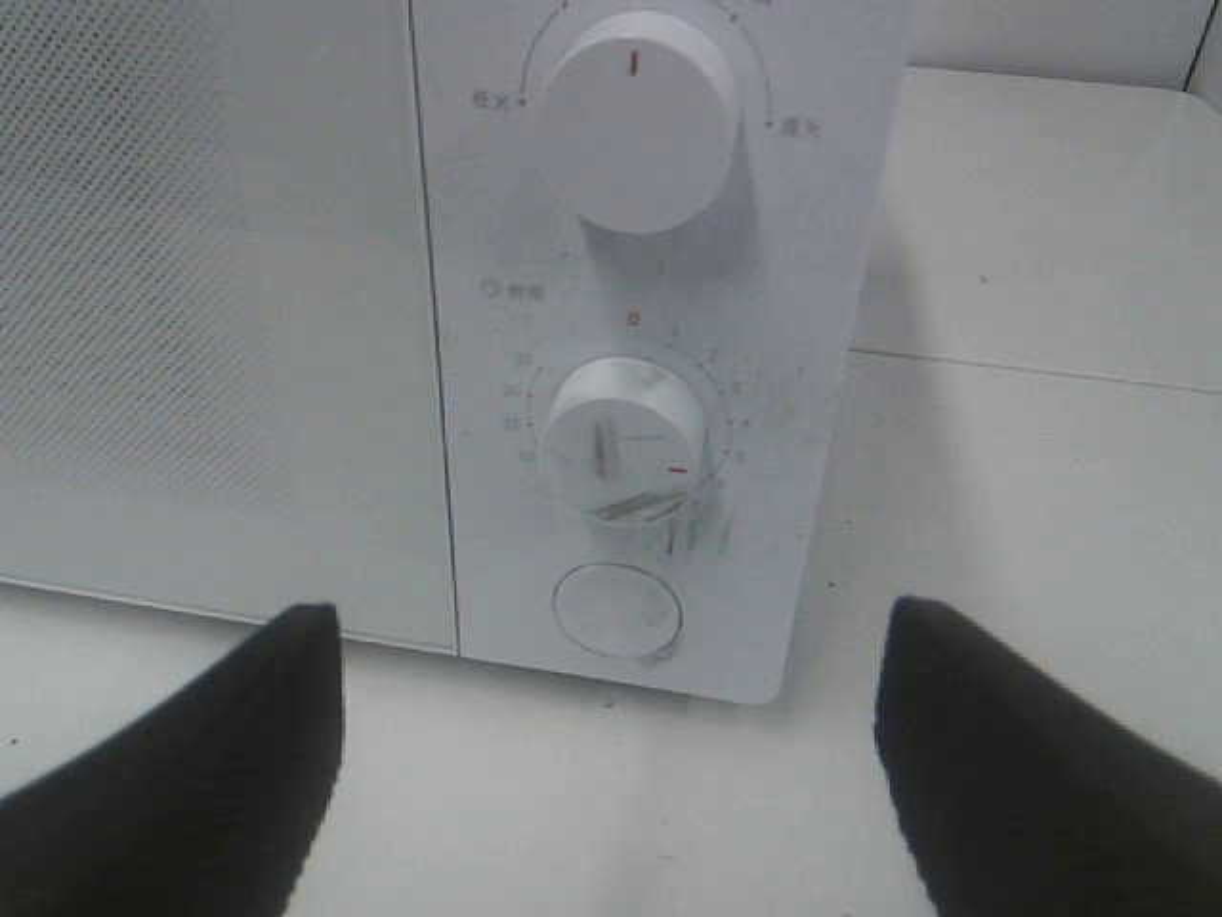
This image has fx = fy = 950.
**Check whether the round button measures more than 7 centimeters from side to side. Yes or no?**
no

